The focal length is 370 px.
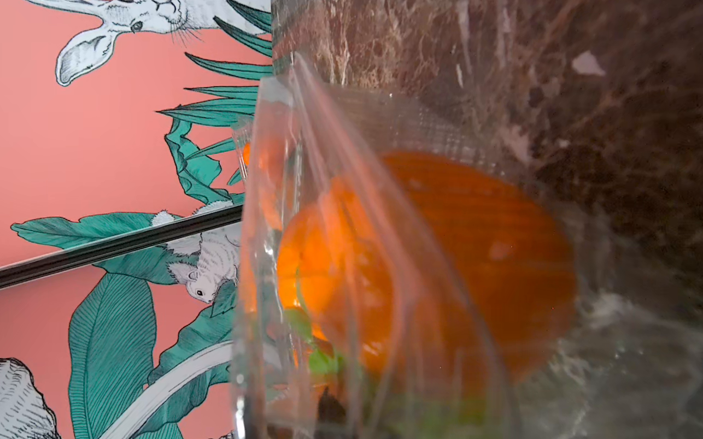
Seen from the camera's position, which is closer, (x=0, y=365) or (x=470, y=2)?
(x=470, y=2)

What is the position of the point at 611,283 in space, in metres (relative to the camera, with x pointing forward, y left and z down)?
(0.115, -0.069, 0.016)

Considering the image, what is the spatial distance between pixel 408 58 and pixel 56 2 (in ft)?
1.36

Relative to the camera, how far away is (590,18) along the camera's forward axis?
99 millimetres

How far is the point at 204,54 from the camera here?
0.47 metres

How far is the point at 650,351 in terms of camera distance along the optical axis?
110 mm

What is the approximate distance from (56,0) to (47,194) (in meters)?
0.39

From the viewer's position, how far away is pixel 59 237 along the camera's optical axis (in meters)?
0.71

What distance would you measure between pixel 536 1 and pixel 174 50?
0.47 meters

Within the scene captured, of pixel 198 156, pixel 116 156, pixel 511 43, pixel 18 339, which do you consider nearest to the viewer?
pixel 511 43

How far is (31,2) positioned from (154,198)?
0.44 meters

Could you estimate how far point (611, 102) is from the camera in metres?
0.10

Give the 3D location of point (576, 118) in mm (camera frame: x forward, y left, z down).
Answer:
(110, -59, -26)

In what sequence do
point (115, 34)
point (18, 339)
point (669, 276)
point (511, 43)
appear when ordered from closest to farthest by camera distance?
point (669, 276) < point (511, 43) < point (115, 34) < point (18, 339)

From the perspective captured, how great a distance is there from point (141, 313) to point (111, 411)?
189 mm

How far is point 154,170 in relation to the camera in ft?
2.12

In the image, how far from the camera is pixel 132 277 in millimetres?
798

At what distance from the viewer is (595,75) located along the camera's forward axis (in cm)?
10.2

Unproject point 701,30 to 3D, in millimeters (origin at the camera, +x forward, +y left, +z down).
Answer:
(82, -65, -34)

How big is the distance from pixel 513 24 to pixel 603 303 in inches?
3.14

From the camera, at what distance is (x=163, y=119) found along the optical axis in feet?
1.79

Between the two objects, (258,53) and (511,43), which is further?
(258,53)

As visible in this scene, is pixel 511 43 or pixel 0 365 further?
pixel 0 365
